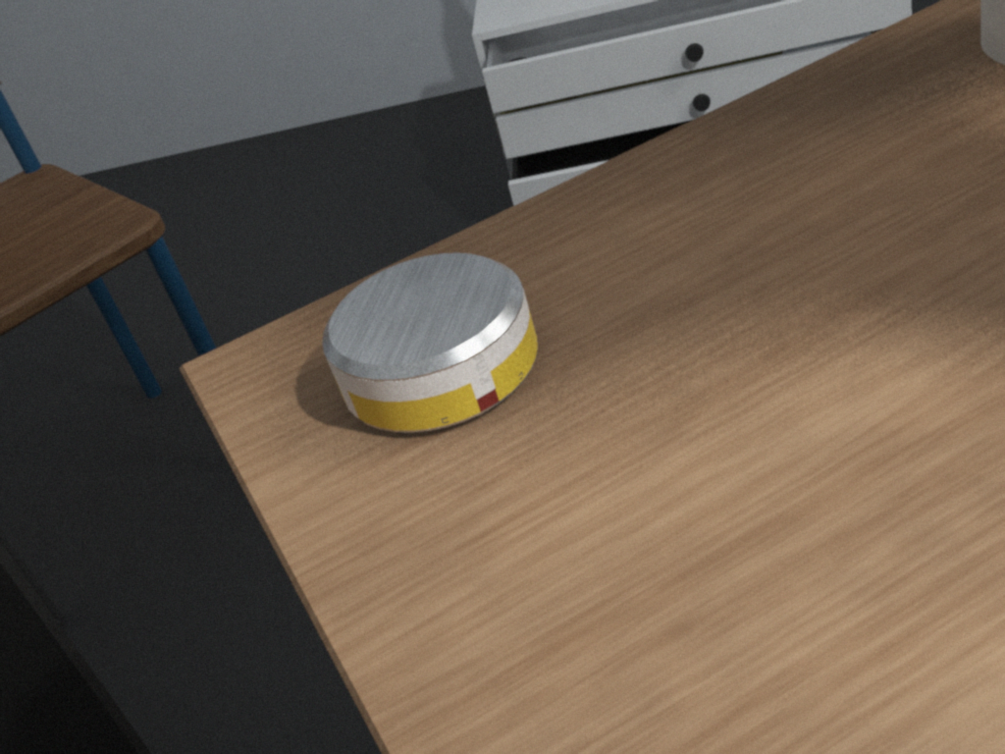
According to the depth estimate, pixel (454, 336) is 447 millimetres from the camera.
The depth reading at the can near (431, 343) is 447 millimetres.
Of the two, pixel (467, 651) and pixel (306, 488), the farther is pixel (306, 488).
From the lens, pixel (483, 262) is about 485 millimetres away.
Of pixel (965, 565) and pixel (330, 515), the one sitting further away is pixel (330, 515).
